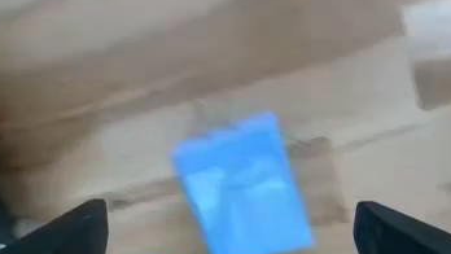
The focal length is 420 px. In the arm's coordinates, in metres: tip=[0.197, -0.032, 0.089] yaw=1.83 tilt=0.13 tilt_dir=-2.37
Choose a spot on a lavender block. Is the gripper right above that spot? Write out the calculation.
Lavender block: pixel (242, 187)
Where the gripper would land: (225, 158)
Error right in the picture ≈ 0.007 m
Error up in the picture ≈ -0.012 m
Picture right, in the arm's axes = (cos(yaw), sin(yaw)) = (cos(1.83), sin(1.83)) = (-0.256, 0.967)
Picture up, in the arm's axes = (-sin(yaw), cos(yaw)) = (-0.967, -0.256)
Move = error right · picture right + error up · picture up = 0.007 · (-0.256, 0.967) + (-0.012) · (-0.967, -0.256) = (0.010, 0.010) m
Goal = tip + move = (0.197, -0.032) + (0.010, 0.010) = (0.207, -0.022) m
Length of the move = √(0.010² + 0.010²) = 0.014 m
Lined up (within 0.02 m)? 0.014 < 0.02, so yes
